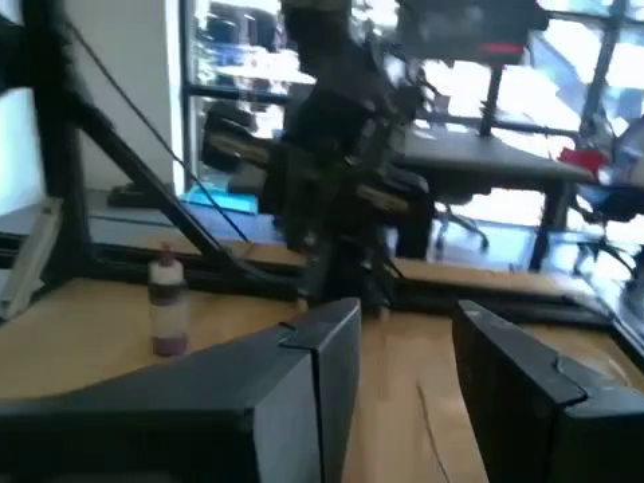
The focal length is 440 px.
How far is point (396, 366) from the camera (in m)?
0.472
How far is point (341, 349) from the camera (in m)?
0.084
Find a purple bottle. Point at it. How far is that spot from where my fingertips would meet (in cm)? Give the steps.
Where the fingertips would meet: at (412, 315), depth ≈ 10.9 cm
Purple bottle: at (167, 287), depth ≈ 42.1 cm
Forward = object depth − fingertip depth = 42.1 − 10.9 = 31.2 cm
Right of the fingertips ≈ -20.9 cm
Down from the fingertips ≈ 2.7 cm
Total distance = √(forward² + right² + down²) = √(31.2² + (-20.9)² + 2.7²) = 37.7 cm
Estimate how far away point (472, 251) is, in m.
2.897
